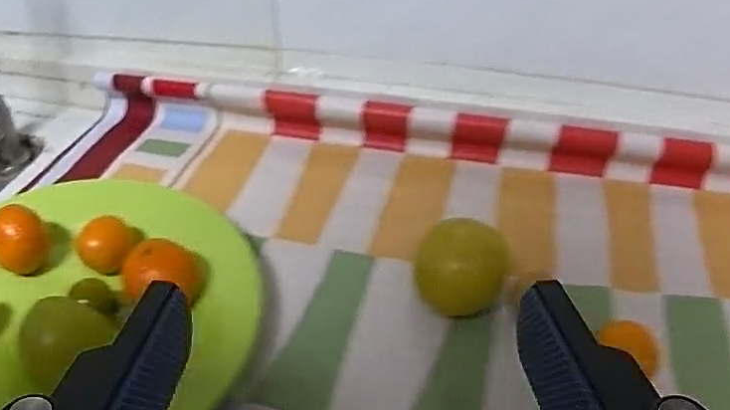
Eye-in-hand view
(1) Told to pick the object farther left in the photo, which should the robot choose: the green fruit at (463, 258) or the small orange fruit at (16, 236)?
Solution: the small orange fruit
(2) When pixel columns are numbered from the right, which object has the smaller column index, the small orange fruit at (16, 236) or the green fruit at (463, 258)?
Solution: the green fruit
